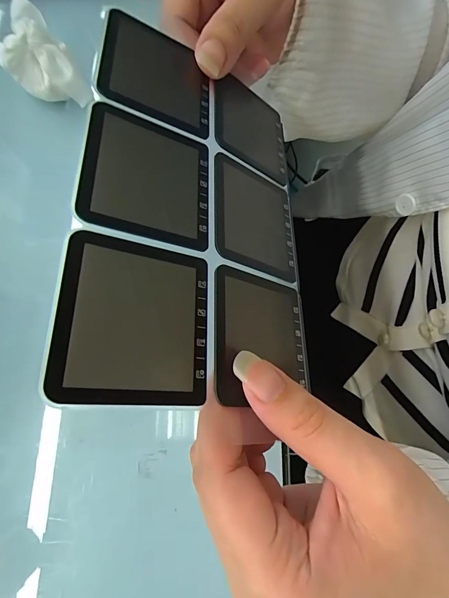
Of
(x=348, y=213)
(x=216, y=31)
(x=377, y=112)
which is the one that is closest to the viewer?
(x=216, y=31)

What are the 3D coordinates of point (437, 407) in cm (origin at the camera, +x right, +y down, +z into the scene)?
(18.3, 9.4, 27.7)

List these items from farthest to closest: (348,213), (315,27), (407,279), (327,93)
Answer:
(348,213)
(407,279)
(327,93)
(315,27)

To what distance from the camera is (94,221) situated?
0.371ft

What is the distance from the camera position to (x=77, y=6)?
1.107 ft

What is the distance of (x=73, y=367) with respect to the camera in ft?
0.32

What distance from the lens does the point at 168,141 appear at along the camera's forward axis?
0.14 m

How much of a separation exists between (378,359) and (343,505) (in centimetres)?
21.4

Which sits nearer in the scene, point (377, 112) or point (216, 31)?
point (216, 31)

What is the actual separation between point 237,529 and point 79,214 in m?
0.11

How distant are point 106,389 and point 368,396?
0.29 m

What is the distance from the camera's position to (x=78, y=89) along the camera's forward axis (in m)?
0.27

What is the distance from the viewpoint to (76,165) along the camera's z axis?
3.808ft

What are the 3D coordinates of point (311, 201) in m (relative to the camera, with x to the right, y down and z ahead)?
(0.106, -0.120, 0.399)

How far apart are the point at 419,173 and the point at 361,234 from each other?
11.0 centimetres

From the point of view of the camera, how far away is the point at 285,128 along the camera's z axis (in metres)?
0.23

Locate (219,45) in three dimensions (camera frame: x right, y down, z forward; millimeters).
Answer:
(-3, -122, 159)

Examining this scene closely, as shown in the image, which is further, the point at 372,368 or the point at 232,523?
the point at 372,368

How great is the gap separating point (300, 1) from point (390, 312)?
240 mm

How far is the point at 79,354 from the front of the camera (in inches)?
3.90

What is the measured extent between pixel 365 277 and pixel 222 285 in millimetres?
241

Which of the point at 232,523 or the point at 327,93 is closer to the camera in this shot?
the point at 232,523

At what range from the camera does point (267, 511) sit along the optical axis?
4.03 inches
